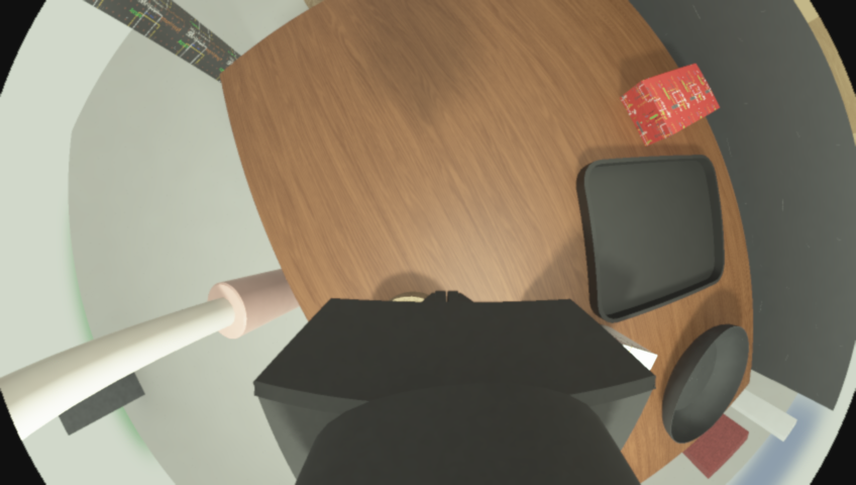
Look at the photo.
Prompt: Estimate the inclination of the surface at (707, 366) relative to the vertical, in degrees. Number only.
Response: 90

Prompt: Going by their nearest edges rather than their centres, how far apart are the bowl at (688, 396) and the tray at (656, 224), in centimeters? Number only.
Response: 7

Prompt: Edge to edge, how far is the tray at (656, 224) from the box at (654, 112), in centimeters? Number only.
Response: 2

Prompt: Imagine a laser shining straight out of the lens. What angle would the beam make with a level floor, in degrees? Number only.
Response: 86

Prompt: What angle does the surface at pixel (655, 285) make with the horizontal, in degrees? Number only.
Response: 0

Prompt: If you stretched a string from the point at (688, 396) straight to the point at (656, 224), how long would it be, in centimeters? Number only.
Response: 36

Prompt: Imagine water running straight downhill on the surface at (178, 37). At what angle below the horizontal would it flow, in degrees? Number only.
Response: 90

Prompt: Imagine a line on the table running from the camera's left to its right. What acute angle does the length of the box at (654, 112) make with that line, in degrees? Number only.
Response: 27

